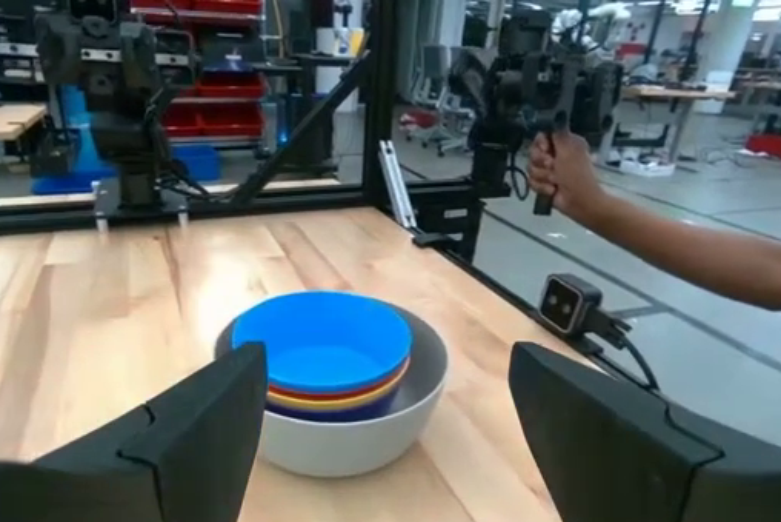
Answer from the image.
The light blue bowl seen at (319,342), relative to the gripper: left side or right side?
left
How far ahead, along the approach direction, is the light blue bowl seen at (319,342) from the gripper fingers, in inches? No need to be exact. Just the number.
10
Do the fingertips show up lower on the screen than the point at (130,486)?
no
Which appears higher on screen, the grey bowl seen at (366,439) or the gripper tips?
the gripper tips
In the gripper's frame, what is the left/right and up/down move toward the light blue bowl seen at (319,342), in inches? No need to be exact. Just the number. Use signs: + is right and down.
[-1, 5]
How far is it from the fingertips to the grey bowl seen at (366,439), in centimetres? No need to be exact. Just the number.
19
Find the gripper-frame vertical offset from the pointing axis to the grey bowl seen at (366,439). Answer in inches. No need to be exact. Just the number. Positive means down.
5
